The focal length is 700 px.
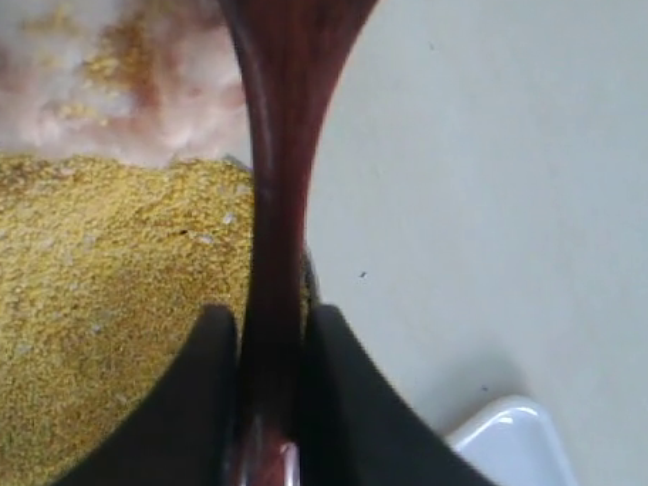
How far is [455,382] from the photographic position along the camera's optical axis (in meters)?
0.377

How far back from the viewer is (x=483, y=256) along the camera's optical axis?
366 mm

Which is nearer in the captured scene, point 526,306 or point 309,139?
point 309,139

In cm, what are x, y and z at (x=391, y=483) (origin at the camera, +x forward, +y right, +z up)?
(7.2, 0.6, -2.3)

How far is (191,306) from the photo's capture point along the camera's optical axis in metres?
0.243

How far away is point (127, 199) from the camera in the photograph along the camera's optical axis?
0.220m

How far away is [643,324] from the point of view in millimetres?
429

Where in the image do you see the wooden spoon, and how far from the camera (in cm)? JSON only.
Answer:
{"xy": [300, 80], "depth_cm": 9.6}

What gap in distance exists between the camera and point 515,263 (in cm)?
37.6

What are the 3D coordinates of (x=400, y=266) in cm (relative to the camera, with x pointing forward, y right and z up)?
(34.5, 3.6, -1.1)

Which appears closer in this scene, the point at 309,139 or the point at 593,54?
the point at 309,139

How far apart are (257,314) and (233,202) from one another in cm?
13.1

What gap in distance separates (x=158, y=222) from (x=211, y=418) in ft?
0.501

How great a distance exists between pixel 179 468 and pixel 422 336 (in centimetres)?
29.5

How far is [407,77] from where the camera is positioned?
321 millimetres

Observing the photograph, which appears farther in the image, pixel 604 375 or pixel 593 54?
pixel 604 375

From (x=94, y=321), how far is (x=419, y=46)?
0.188 meters

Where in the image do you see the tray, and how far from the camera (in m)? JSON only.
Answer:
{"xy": [519, 456], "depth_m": 0.408}

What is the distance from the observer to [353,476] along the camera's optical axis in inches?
2.97
